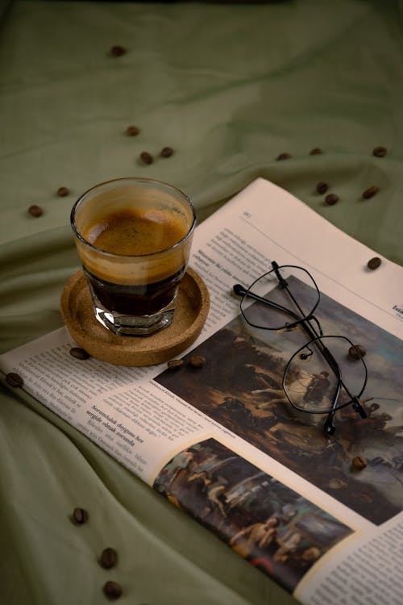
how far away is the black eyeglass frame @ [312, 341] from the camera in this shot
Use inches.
That's 27.2 in.
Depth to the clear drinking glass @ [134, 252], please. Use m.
It's about 0.668 m away.
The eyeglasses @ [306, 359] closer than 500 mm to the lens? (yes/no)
No.
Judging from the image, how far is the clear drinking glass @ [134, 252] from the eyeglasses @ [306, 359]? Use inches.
I'd say 5.1 in.
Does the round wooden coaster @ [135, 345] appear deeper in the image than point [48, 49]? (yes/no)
No.
